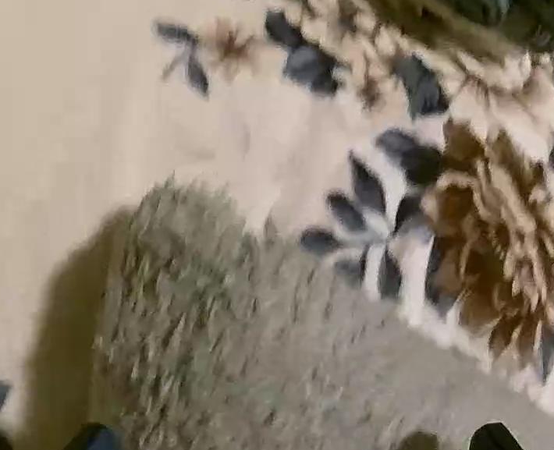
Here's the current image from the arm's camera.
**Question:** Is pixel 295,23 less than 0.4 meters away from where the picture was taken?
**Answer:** Yes

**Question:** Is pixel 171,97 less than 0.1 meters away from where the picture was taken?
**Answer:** No

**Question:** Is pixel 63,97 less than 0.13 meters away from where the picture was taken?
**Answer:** No

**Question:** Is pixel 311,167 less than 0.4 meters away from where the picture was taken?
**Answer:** Yes

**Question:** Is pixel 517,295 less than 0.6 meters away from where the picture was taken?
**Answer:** Yes

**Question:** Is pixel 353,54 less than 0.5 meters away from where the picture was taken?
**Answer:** Yes

